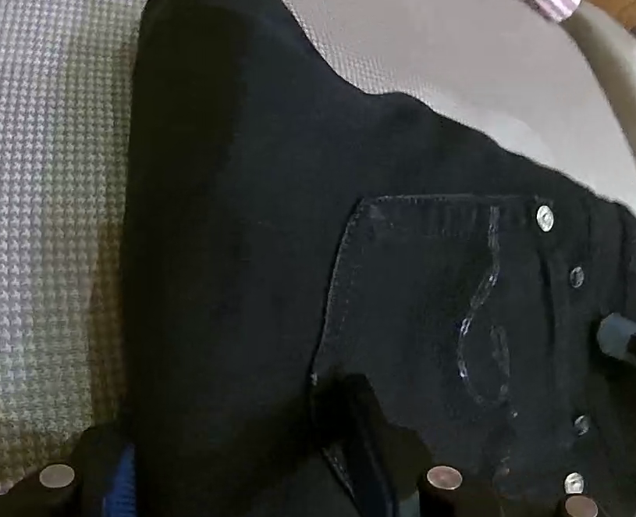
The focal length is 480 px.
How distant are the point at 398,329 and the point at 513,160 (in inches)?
3.76

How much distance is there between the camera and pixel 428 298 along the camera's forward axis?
147 mm

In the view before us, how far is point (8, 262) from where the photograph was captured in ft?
0.352

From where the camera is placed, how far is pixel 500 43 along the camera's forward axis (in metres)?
0.366

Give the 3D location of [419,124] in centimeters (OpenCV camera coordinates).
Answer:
(3.8, -4.8, 16.7)

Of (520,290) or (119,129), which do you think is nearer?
(119,129)

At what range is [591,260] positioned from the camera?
196 mm

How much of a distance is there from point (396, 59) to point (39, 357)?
0.746ft

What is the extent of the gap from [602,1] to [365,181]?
807 mm

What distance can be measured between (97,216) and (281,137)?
5.7 cm

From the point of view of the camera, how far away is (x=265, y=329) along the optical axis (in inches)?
4.51

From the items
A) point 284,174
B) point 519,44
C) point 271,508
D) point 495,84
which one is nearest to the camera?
point 271,508

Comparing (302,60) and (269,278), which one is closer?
(269,278)

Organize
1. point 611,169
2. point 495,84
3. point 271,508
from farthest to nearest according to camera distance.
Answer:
point 611,169 → point 495,84 → point 271,508

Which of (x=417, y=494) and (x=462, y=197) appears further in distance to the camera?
(x=462, y=197)

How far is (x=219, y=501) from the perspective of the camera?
9.7cm

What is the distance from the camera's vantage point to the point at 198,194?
0.116 metres

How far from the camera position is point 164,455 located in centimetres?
9.7

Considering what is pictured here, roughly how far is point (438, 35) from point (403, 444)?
28.2 centimetres

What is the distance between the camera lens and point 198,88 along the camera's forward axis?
12.5 centimetres

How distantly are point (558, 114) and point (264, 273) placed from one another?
0.389 m

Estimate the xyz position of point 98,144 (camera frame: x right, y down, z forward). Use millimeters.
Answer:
(-66, -35, 132)

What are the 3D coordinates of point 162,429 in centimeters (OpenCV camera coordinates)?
(-3.4, 3.9, 9.9)
